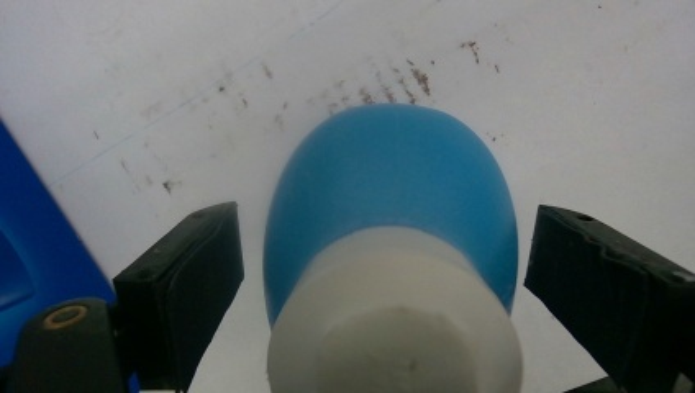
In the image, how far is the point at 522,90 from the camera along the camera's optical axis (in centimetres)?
21.1

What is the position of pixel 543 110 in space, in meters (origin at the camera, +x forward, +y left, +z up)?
(0.212, -0.119, 0.051)

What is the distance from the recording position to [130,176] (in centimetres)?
24.1

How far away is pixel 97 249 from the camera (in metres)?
0.25

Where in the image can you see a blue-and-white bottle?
(394, 246)

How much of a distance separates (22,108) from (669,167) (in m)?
0.42

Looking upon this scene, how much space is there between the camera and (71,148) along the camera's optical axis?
0.24 metres

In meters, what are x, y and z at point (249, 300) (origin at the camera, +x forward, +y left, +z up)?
(0.252, 0.068, -0.075)

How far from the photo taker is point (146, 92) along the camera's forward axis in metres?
0.23

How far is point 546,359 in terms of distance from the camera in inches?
9.63

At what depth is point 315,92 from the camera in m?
0.22

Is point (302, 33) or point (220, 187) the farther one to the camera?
point (220, 187)

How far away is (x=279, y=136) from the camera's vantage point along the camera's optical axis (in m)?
0.23

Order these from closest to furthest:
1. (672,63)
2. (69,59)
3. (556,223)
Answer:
(556,223) < (672,63) < (69,59)

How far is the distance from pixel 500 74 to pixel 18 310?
1.011ft

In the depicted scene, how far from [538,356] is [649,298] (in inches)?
8.62

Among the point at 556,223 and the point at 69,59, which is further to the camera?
the point at 69,59

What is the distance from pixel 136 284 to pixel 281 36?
19.1 centimetres
